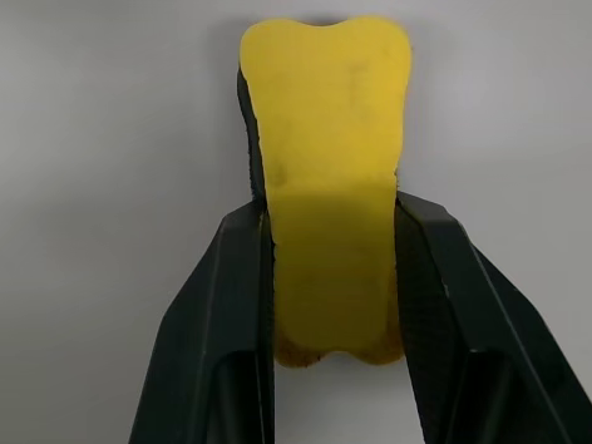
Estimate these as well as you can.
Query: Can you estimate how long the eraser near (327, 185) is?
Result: ~0.060 metres.
